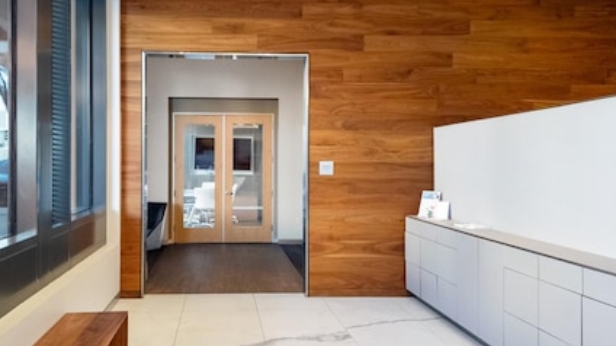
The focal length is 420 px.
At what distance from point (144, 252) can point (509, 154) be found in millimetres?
3615

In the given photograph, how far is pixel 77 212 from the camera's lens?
361cm

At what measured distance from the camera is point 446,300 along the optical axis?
398 centimetres

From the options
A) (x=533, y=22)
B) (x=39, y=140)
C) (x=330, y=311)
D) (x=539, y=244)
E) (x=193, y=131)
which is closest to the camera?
(x=39, y=140)

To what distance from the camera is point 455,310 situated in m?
3.85

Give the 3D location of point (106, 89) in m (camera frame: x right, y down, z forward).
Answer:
(-2.12, -0.88, 4.14)

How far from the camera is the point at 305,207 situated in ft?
15.5

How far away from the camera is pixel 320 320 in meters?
3.95

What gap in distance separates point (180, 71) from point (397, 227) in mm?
4479

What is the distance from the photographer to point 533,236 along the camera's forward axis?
339cm

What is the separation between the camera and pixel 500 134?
373 centimetres

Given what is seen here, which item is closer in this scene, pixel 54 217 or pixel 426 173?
pixel 54 217

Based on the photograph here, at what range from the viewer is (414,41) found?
4.84 m

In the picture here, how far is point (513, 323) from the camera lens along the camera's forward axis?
3164 millimetres

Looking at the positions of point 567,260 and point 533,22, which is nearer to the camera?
point 567,260

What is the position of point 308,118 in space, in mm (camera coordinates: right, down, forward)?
(-17, -598, 4632)

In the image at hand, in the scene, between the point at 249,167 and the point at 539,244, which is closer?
the point at 539,244

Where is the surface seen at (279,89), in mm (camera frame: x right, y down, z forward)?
(-532, -1470, 7361)

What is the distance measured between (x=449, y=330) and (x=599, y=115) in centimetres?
211

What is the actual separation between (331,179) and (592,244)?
2375mm

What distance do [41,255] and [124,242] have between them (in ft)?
5.66

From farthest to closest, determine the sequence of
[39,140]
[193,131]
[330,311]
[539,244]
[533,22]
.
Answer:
[193,131] → [533,22] → [330,311] → [539,244] → [39,140]

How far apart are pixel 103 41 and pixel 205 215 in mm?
3946
